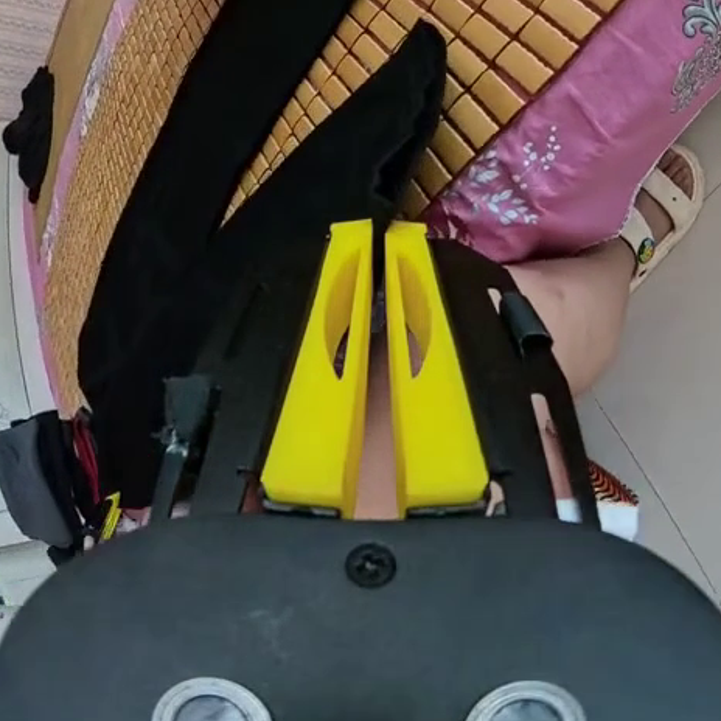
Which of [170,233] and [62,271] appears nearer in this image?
[170,233]

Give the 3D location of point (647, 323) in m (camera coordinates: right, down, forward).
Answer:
(0.480, -0.034, 0.647)

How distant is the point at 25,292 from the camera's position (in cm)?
143.7

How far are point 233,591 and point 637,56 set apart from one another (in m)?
0.313

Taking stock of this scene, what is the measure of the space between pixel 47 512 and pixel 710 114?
154.8cm

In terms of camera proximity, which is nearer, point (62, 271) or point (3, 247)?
point (62, 271)

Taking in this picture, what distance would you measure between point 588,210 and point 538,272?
0.072 meters

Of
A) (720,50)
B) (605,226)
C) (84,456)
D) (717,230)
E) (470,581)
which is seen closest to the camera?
(470,581)

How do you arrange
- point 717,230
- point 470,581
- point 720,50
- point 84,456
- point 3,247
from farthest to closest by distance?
point 3,247, point 84,456, point 717,230, point 720,50, point 470,581

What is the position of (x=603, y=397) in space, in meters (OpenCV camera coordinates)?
(0.433, 0.088, 0.732)

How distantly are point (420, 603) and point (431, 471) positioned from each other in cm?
2.2

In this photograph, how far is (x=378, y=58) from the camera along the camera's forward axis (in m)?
0.291

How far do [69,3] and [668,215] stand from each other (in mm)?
2111

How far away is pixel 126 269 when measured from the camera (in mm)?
684

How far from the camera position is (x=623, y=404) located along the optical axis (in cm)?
71.1

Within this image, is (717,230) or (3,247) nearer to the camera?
(717,230)

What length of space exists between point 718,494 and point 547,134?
2.521 feet

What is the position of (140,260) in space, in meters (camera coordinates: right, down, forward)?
(-0.354, -0.142, 0.640)

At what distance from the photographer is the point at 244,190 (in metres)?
0.437

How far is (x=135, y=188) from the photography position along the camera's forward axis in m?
0.641

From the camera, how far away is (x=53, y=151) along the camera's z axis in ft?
3.938

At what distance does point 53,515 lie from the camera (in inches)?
35.25

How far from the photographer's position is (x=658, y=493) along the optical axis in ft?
2.322
